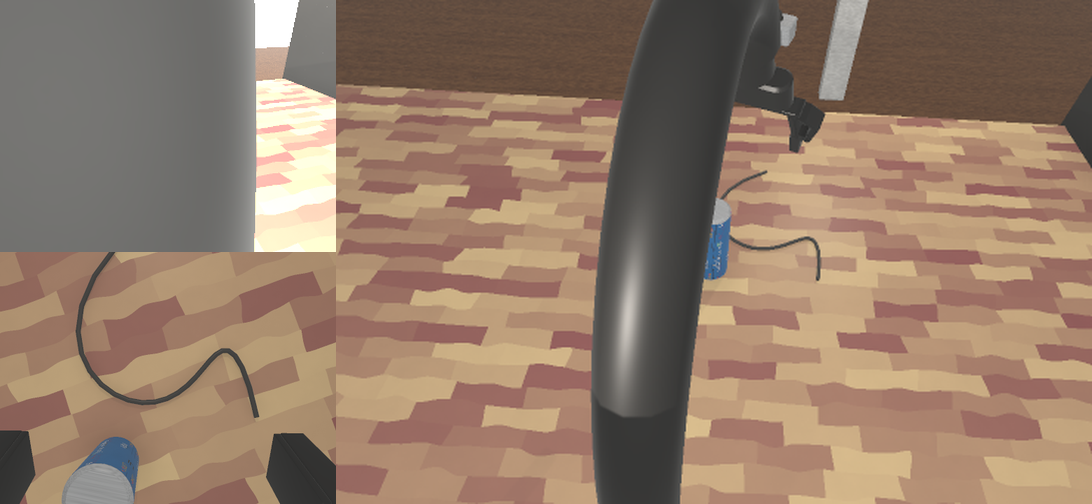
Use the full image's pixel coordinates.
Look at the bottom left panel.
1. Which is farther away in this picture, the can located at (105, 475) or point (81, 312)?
point (81, 312)
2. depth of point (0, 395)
approximately 338 millimetres
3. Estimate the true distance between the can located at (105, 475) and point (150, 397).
approximately 148 millimetres
